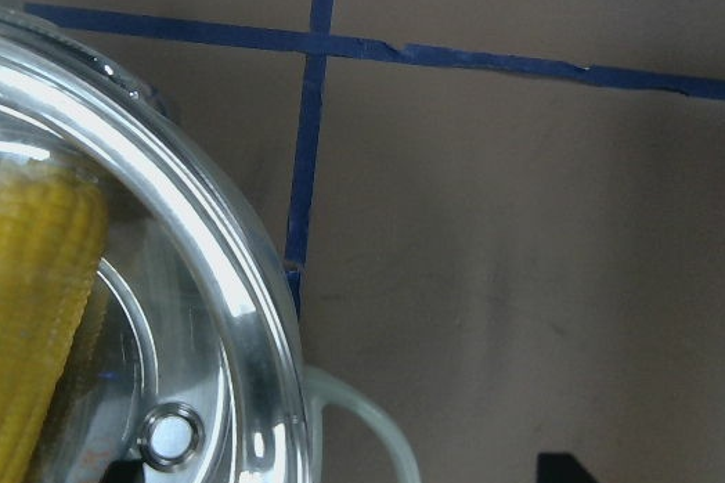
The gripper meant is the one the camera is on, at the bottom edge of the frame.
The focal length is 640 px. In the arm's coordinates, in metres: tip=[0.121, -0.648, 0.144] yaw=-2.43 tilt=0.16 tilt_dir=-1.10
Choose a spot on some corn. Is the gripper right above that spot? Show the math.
Corn: pixel (26, 241)
Where the gripper would land: (305, 381)
Error right in the image: about -0.092 m
Error up in the image: about 0.061 m
Image right, in the arm's axes = (cos(yaw), sin(yaw)) = (cos(-2.43), sin(-2.43)) = (-0.757, -0.653)
Image up, in the arm's axes = (-sin(yaw), cos(yaw)) = (0.653, -0.757)
Move = error right * image right + error up * image up = -0.092 * (-0.757, -0.653) + 0.061 * (0.653, -0.757) = (0.109, 0.014) m
Goal = tip + move = (0.121, -0.648) + (0.109, 0.014) = (0.230, -0.634) m
Distance to move = sqrt(0.109^2 + 0.014^2) = 0.110 m
Lined up (within 0.02 m)? 0.110 >= 0.02, so no
